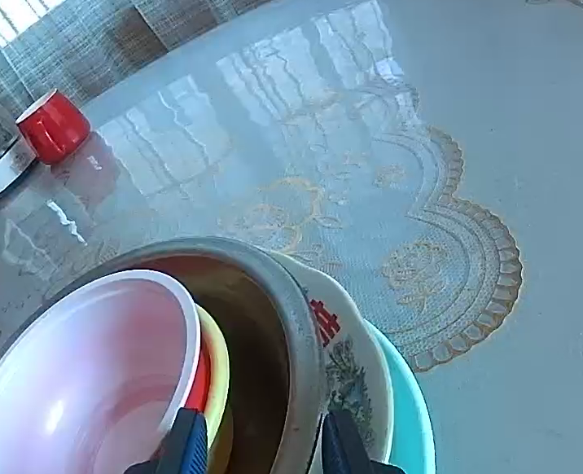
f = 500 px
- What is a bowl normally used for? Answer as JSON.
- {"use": "holding or serving food"}
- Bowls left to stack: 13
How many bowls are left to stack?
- There are 13 bowls left to stack.
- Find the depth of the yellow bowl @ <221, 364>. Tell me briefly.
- The camera is 5.7in from the yellow bowl @ <221, 364>.
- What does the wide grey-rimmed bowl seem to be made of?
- It seems to be made of metal.
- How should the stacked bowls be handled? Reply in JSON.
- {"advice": "Grip one rim gently and lift it straight up so the others don't tip."}
